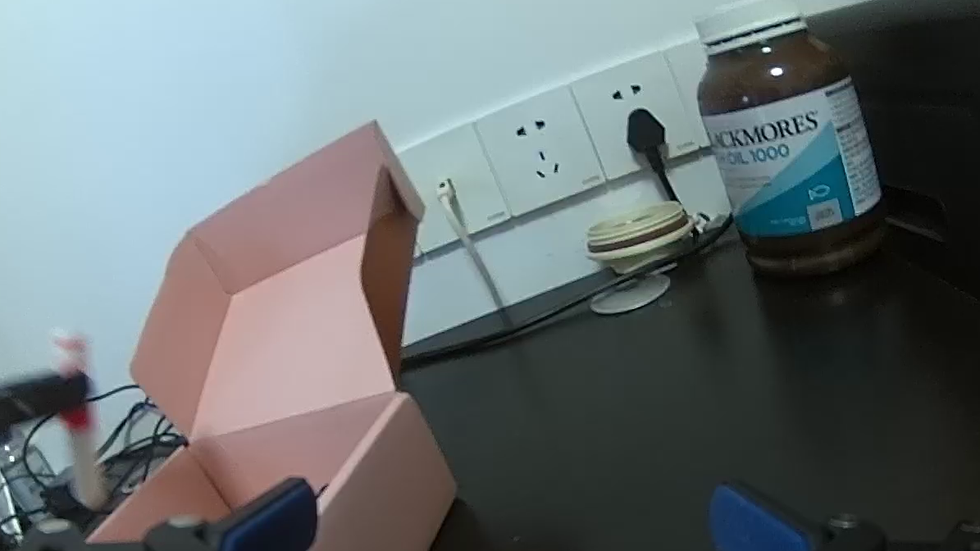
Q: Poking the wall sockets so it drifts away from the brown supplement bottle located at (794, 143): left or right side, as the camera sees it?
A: right
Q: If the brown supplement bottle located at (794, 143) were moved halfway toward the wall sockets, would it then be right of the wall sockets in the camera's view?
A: yes
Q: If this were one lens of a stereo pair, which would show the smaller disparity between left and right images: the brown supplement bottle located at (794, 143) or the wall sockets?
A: the wall sockets
